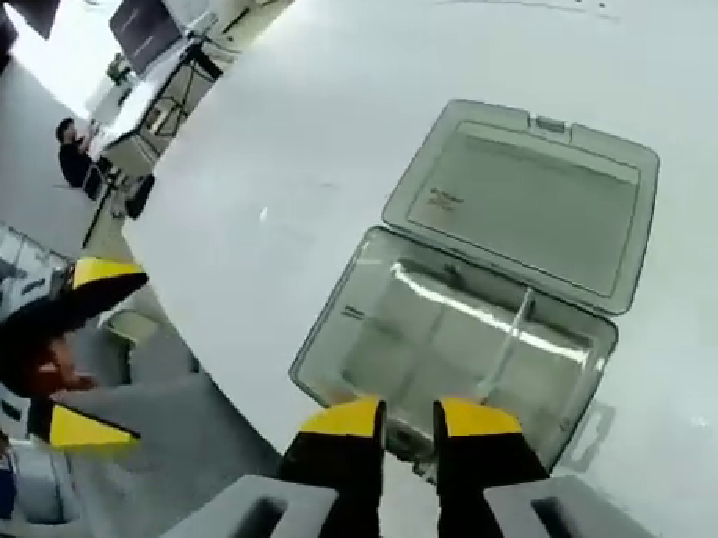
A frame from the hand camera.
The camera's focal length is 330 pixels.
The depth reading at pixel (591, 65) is 8.6 in.
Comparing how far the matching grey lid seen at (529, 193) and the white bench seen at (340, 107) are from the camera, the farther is the white bench.
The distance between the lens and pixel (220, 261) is 14.0 in.
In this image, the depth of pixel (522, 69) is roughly 10.0 in.
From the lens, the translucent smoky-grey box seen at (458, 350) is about 8.1 in away.
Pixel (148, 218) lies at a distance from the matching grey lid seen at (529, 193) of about 23.7 in.
